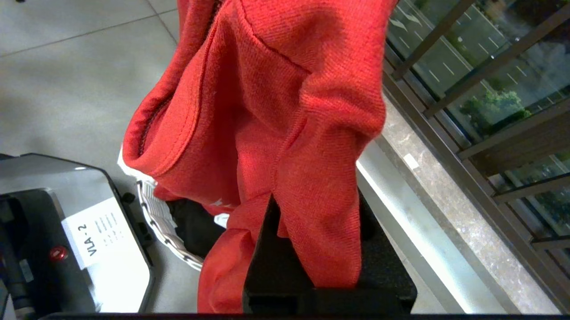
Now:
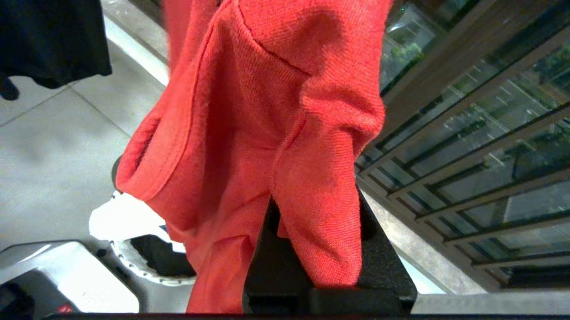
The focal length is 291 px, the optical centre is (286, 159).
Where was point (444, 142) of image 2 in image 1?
out of view
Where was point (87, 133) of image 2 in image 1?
[159, 65]
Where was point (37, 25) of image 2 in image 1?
out of view
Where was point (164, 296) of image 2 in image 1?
[186, 277]
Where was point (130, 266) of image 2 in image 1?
[151, 223]
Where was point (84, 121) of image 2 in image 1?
[160, 52]
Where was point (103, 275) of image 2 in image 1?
[118, 225]
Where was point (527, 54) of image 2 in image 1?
out of view
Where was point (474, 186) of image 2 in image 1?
out of view
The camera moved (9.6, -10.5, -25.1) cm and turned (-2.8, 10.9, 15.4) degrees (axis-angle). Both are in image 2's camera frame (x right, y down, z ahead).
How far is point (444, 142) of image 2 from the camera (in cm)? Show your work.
Match in image 1: out of view, so can't triangulate
Estimated depth: about 77.0 cm
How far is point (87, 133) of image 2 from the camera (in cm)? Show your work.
Match in image 1: (159, 65)
Lens distortion: small
Without the rotation = (159, 65) rotated by (2.8, -10.9, -15.4) degrees = (57, 87)
Parallax in y = 87 - 133 = -46 px
Pixels from centre = 87 - 159 = -72 px
Depth = (focal length * move down - pixels from centre * move ahead) / parallax = (291 * (-10.5) - (-72) * (-25.1)) / (-46) = (-3055.5 - 1807.2) / (-46) = -4862.7 / (-46) = 105.7 cm
